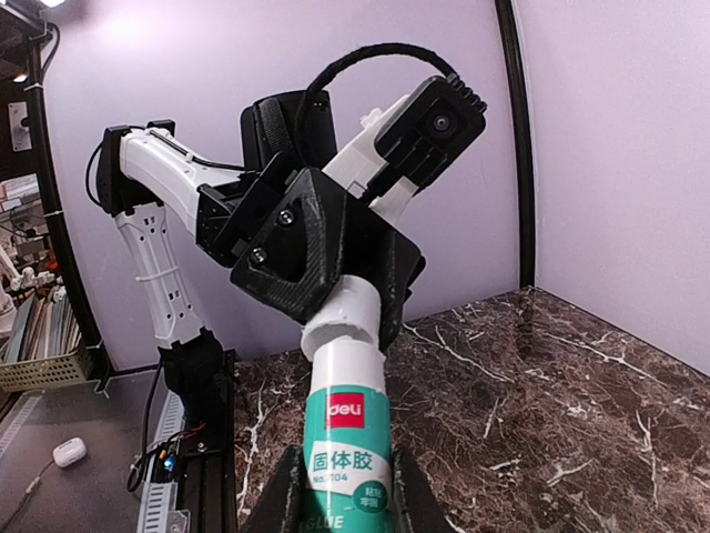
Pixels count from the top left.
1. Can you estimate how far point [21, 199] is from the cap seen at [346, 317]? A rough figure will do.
95 centimeters
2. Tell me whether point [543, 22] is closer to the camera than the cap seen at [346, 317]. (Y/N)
N
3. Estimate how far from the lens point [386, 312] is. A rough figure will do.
13 centimeters
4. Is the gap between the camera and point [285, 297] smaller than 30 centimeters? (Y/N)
Y
